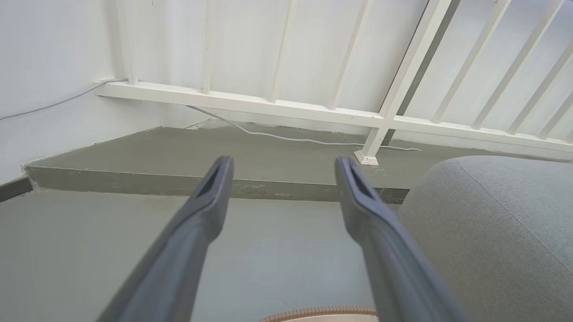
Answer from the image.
What distance is the point at (454, 64) from the camera at? -> 96.7 cm.
How far does the point at (123, 151) lie from the point of view of this shot? -> 71.0 cm.
does the camera sit more than 170 cm from the point at (349, 150) -> No.
